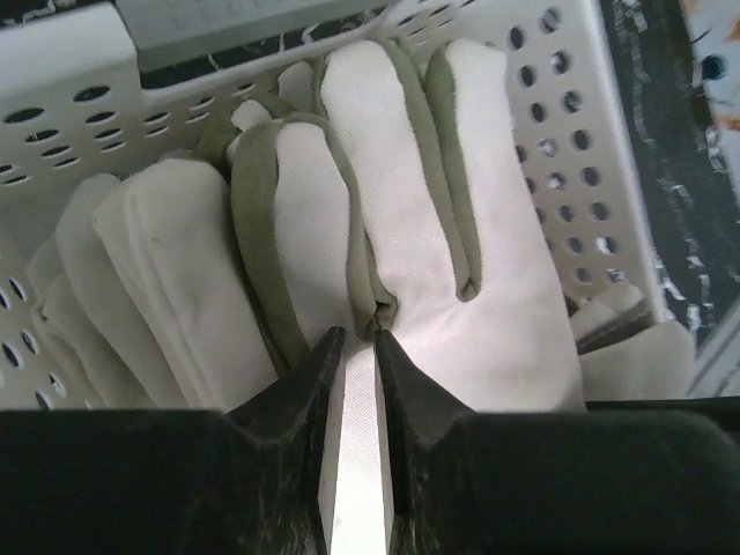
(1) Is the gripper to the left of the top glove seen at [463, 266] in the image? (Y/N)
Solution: Y
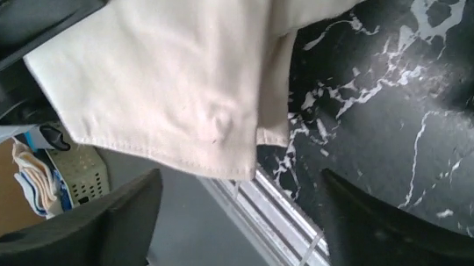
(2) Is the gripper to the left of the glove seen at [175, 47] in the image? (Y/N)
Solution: N
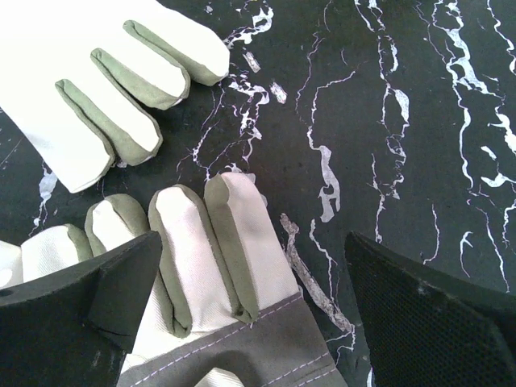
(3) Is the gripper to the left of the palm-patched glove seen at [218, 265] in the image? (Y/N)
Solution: N
